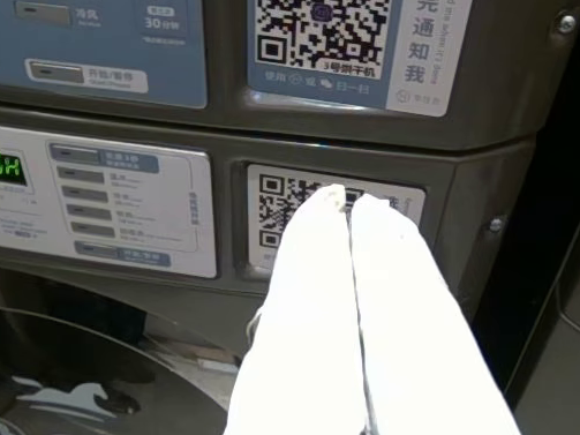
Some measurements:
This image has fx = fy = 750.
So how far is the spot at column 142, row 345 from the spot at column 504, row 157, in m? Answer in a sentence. The real-world distance between the spot at column 142, row 345 and the spot at column 504, row 157 is approximately 0.312m.
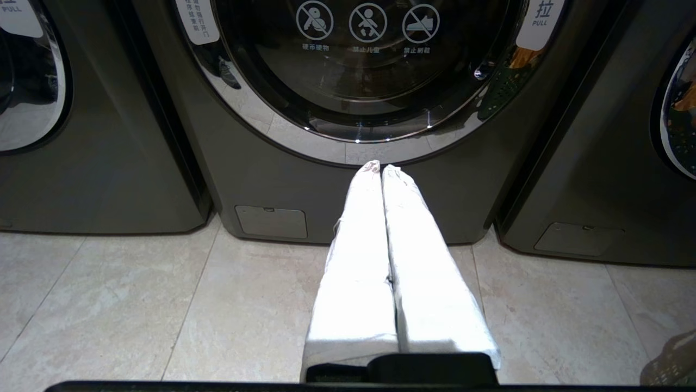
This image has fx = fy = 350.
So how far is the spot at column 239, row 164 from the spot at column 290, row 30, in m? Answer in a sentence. The real-world distance between the spot at column 239, row 164 and the spot at column 290, row 30 is approximately 0.289m.
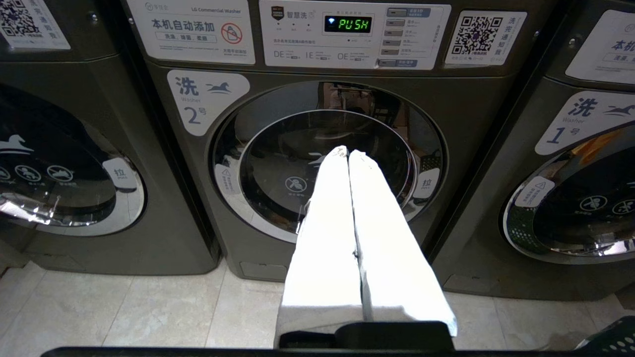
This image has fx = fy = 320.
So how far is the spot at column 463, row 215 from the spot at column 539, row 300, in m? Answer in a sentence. The real-world distance between the spot at column 463, row 215 and the spot at column 539, row 300 is approximately 0.610m.
